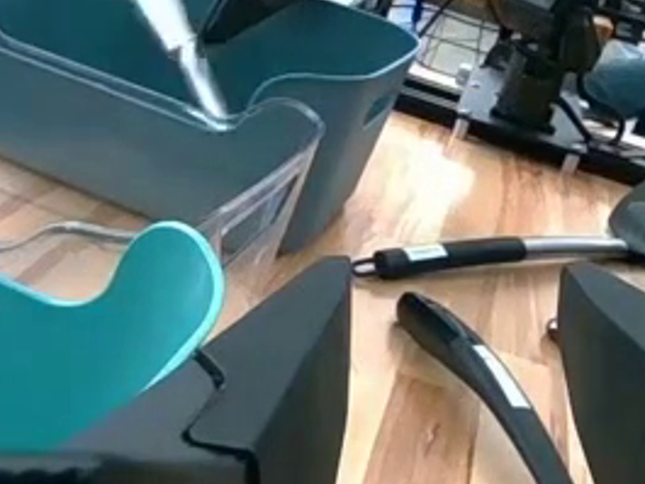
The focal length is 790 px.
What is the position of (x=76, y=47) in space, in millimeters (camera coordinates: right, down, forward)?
(-186, -149, 605)

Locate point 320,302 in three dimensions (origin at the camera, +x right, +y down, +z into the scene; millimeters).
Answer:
(0, 7, 92)

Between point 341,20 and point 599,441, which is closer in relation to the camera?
point 599,441

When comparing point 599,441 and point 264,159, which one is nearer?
point 599,441

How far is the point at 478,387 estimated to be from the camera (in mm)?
390

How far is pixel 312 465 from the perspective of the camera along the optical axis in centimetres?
8.1

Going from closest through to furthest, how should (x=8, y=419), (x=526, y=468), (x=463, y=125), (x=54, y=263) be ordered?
(x=8, y=419) → (x=526, y=468) → (x=54, y=263) → (x=463, y=125)

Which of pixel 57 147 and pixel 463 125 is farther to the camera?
pixel 463 125

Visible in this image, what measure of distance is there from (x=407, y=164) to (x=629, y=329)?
608mm

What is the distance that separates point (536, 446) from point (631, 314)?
0.284 meters

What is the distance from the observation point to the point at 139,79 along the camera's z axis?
64.1cm

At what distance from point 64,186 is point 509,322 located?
0.292m

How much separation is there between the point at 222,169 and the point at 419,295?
13.1 cm

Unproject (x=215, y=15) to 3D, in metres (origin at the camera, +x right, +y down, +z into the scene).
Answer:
(-0.064, -0.138, 0.475)

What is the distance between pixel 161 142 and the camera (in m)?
0.450

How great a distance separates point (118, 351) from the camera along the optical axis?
256 mm

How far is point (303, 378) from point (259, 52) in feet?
1.821

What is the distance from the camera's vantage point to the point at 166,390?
0.071 metres

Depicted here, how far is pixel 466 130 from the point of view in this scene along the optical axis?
0.781 m

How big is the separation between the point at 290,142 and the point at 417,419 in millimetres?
156

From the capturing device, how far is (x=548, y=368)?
0.454m

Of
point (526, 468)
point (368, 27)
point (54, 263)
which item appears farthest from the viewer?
point (368, 27)

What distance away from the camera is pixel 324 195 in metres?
0.485
